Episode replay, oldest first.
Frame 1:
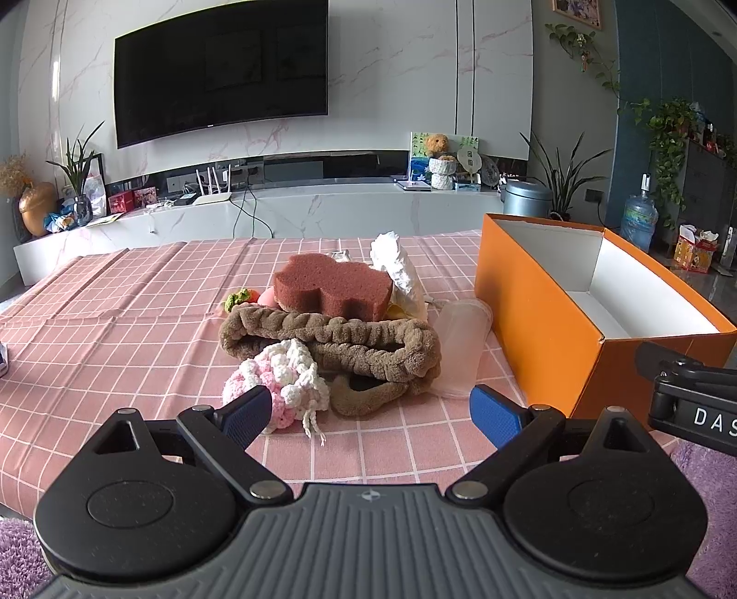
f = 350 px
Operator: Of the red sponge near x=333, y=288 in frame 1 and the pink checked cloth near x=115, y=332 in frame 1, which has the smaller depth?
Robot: the red sponge
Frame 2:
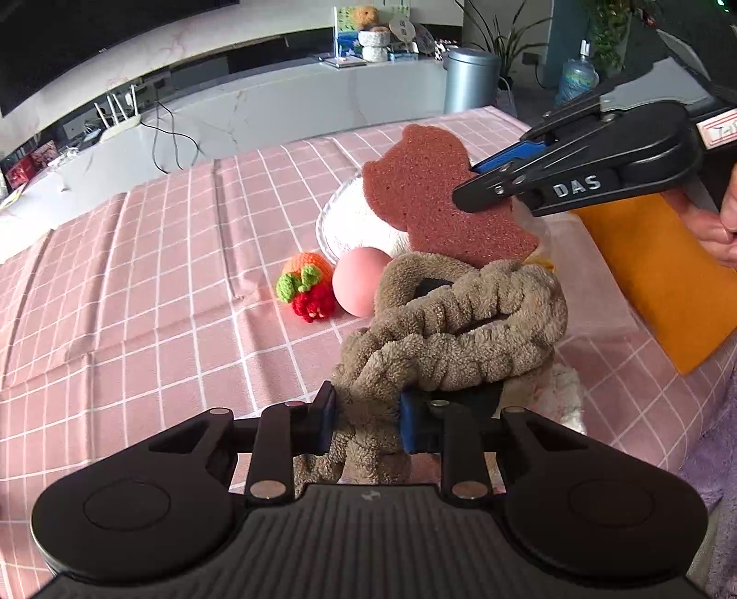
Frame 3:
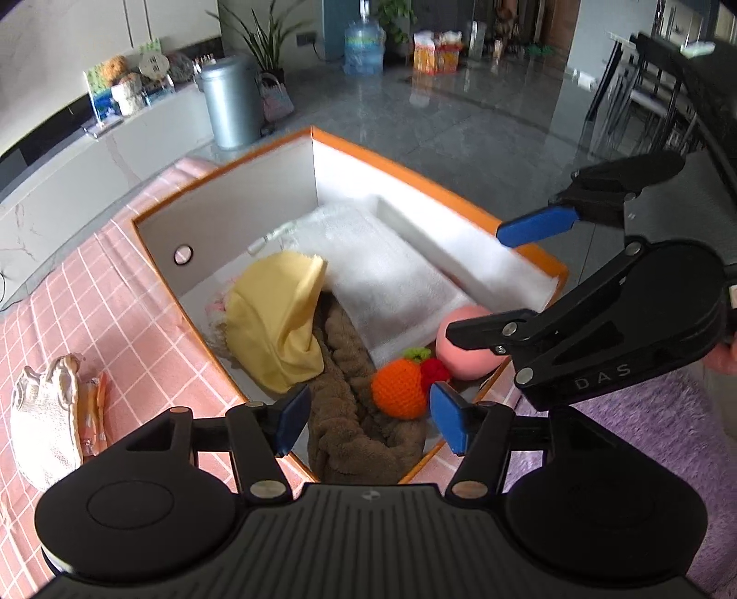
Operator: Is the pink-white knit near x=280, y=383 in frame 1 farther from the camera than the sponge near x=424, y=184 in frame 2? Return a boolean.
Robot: true
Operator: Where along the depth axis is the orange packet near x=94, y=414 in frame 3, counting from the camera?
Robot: ~22.0 cm
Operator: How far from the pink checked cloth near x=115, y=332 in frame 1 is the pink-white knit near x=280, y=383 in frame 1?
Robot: ~32.0 cm
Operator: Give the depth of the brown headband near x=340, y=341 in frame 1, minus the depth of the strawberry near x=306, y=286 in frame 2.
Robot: 7.2 cm
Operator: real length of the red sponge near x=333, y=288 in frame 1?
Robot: ~12.3 cm
